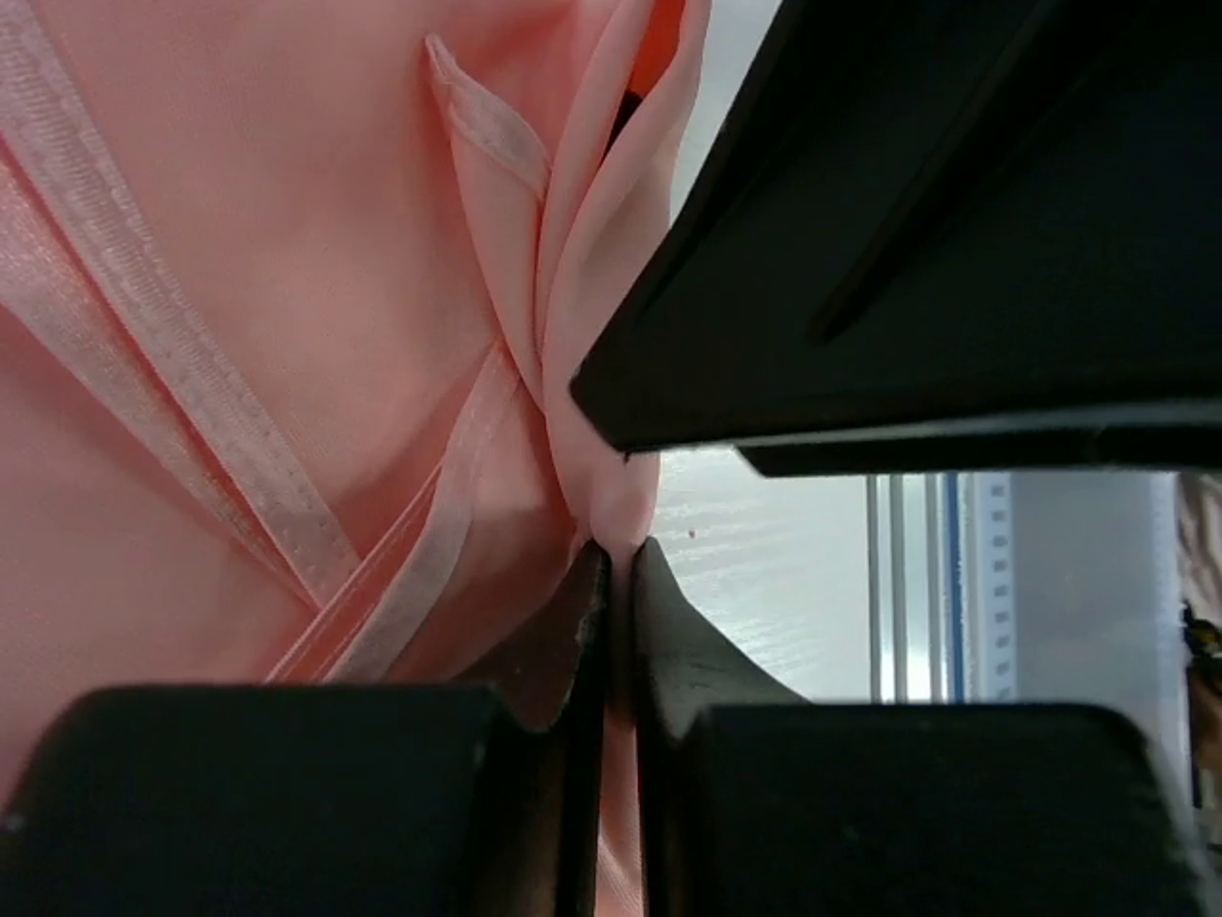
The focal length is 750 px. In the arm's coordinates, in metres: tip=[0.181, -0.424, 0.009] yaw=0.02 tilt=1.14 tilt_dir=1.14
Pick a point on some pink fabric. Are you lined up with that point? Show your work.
Pink fabric: at (325, 243)
Where the gripper would land if it went straight down: (593, 554)
Error right in the image ~ -0.057 m
Error up in the image ~ 0.050 m
Image right, in the arm's axes = (cos(yaw), sin(yaw)) = (cos(0.02), sin(0.02)) = (1.000, 0.020)
Image up, in the arm's axes = (-sin(yaw), cos(yaw)) = (-0.020, 1.000)
Move = error right * image right + error up * image up = -0.057 * (1.000, 0.020) + 0.050 * (-0.020, 1.000) = (-0.058, 0.049) m
Goal = tip + move = (0.181, -0.424) + (-0.058, 0.049) = (0.123, -0.375) m
Length of the move = sqrt((-0.058)**2 + 0.049**2) = 0.076 m
Lined up (within 0.02 m)? 0.076 >= 0.02, so no
